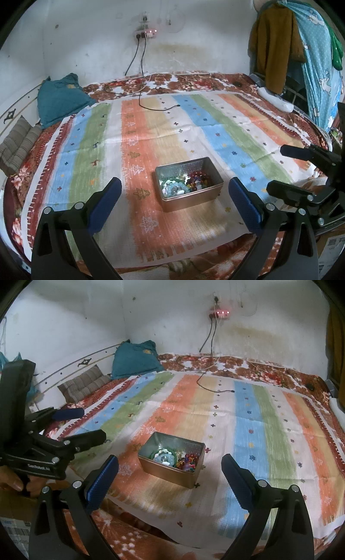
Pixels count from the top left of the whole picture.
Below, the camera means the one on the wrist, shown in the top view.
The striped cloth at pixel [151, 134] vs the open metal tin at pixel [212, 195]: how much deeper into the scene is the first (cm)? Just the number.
22.0
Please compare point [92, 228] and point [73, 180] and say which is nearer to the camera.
point [92, 228]
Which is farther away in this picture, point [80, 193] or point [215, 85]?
point [215, 85]
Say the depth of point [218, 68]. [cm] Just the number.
112.9
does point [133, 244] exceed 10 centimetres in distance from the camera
Yes
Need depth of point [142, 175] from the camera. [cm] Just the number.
34.8
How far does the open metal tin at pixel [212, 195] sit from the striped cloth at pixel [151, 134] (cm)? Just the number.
32.3
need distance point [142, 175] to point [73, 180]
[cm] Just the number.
22.6
